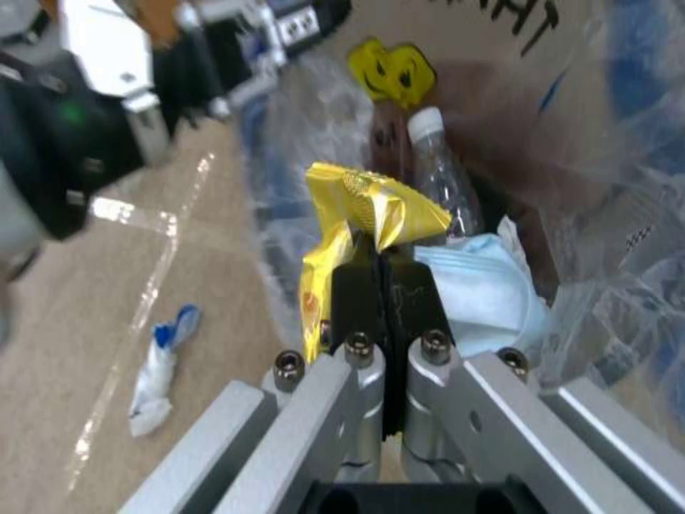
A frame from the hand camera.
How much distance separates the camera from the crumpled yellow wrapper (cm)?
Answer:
13.0
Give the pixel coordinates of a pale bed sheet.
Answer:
not in this picture
